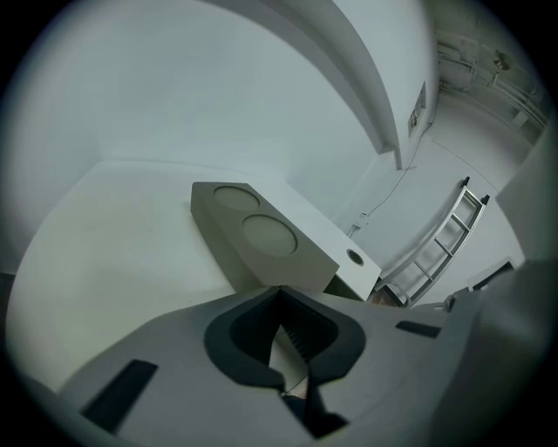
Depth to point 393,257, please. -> 1.558 metres
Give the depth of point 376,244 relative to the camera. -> 1.736 metres
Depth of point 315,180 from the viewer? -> 0.852 metres
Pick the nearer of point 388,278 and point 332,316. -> point 332,316
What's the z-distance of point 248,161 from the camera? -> 0.537 metres
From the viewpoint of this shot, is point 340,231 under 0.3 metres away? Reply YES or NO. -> NO
